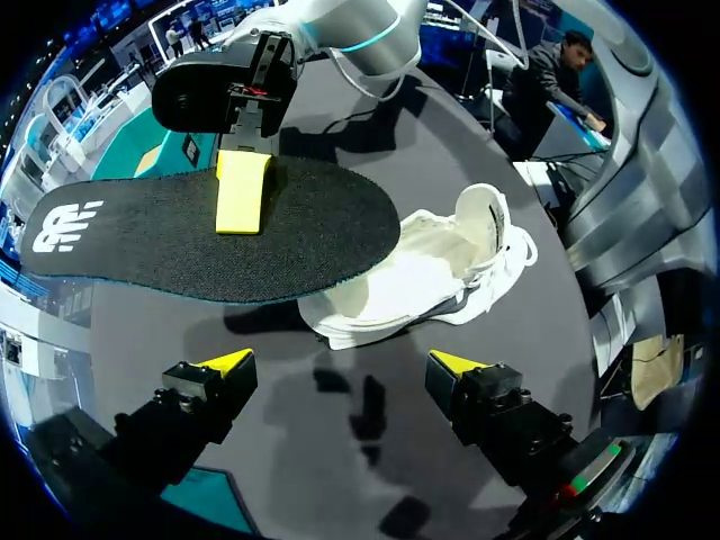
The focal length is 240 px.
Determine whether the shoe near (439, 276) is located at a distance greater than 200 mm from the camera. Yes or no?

yes

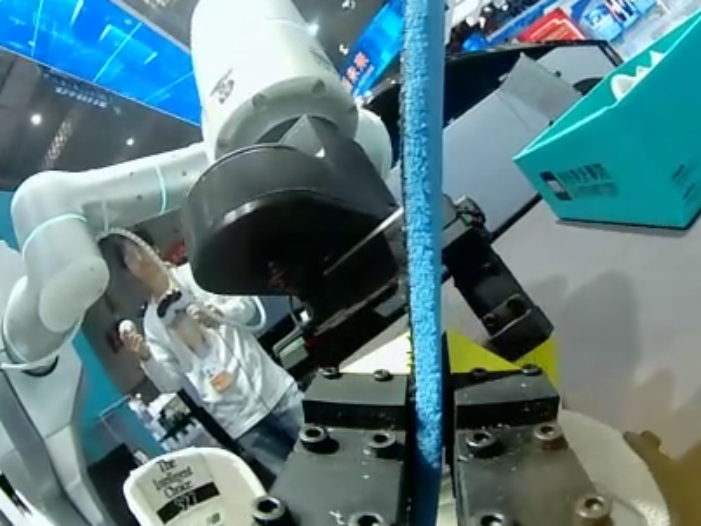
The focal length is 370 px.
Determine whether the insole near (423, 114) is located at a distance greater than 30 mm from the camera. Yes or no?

yes

